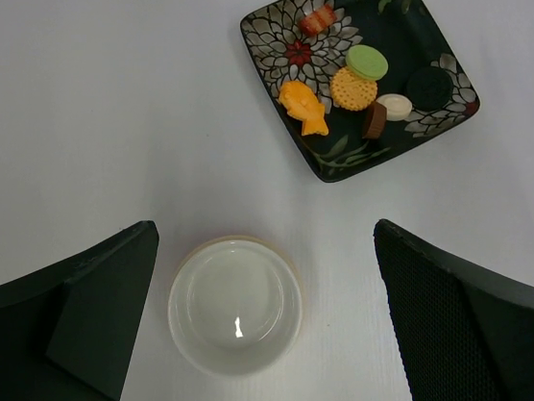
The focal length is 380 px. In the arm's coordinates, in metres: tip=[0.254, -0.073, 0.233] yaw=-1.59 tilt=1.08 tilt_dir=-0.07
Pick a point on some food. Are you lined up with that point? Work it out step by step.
Food: pixel (303, 106)
Where the gripper would land if lowered straight down: (249, 246)
Offset right in the image ~ 0.051 m
Offset up in the image ~ 0.133 m
Image right, in the arm's axes = (cos(yaw), sin(yaw)) = (cos(-1.59), sin(-1.59)) = (-0.019, -1.000)
Image up, in the arm's axes = (-sin(yaw), cos(yaw)) = (1.000, -0.019)
Move = offset right * image right + offset up * image up = 0.051 * (-0.019, -1.000) + 0.133 * (1.000, -0.019) = (0.132, -0.054) m
Target = tip + move = (0.254, -0.073) + (0.132, -0.054) = (0.386, -0.127) m
Distance to move = sqrt(0.132**2 + (-0.054)**2) = 0.143 m
Lined up (within 0.02 m)? 0.143 >= 0.02, so no
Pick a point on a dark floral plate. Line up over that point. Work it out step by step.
Dark floral plate: pixel (382, 14)
Where the gripper would land if lowered straight down: (249, 246)
Offset right in the image ~ 0.143 m
Offset up in the image ~ 0.246 m
Image right, in the arm's axes = (cos(yaw), sin(yaw)) = (cos(-1.59), sin(-1.59)) = (-0.019, -1.000)
Image up, in the arm's axes = (-sin(yaw), cos(yaw)) = (1.000, -0.019)
Move = offset right * image right + offset up * image up = 0.143 * (-0.019, -1.000) + 0.246 * (1.000, -0.019) = (0.243, -0.148) m
Target = tip + move = (0.254, -0.073) + (0.243, -0.148) = (0.497, -0.221) m
Distance to move = sqrt(0.243**2 + (-0.148)**2) = 0.285 m
Lined up to begin with (within 0.02 m)? 0.285 >= 0.02, so no
